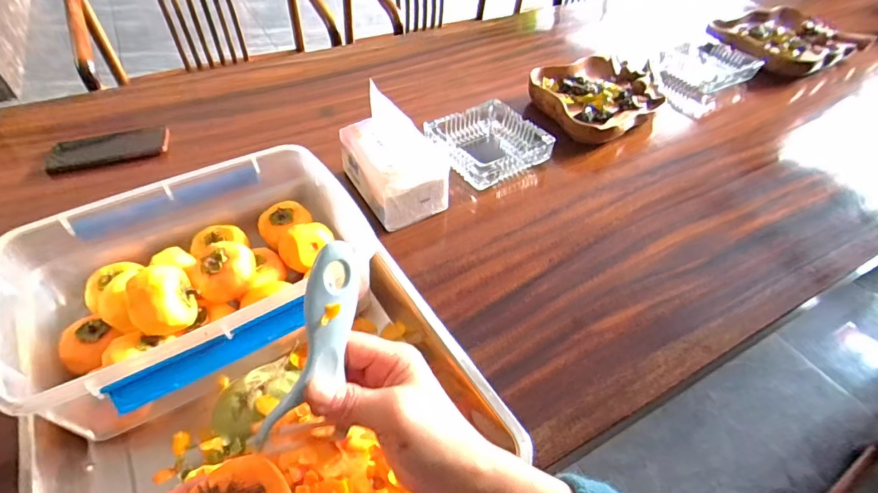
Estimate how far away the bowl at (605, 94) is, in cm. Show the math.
Edges: (530, 98), (665, 98)
Physical span across the view: about 25.5 cm
Apparent span = 665 - 530 = 135 px
Focal length: about 440 px
Distance from the camera = focal length * physical span / apparent span = 440 * 25.5 / 135 = 83.1 cm
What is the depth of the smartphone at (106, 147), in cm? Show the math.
Edges: (45, 161), (168, 138)
Physical span across the view: about 20.0 cm
Apparent span = sqrt((168 - 45)^2 + (161 - 138)^2) = 125 px
Distance from the camera = focal length * physical span / apparent span = 440 * 20.0 / 125 = 70.4 cm
